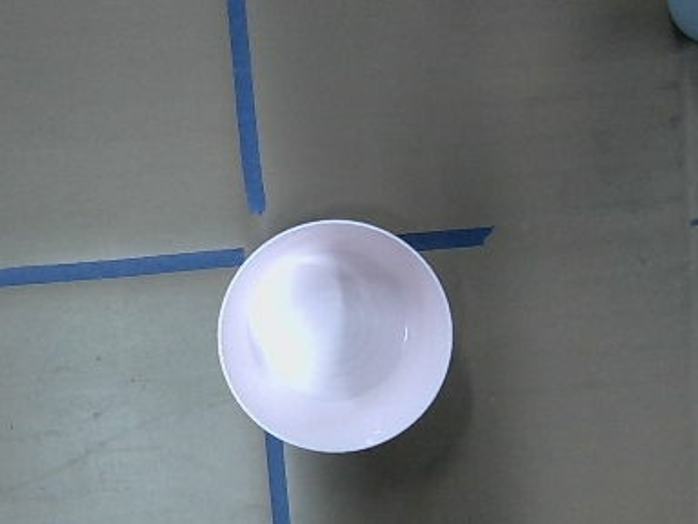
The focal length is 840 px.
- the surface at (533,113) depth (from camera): 468 mm
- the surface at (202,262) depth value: 465 mm
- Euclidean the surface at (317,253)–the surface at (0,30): 211 mm
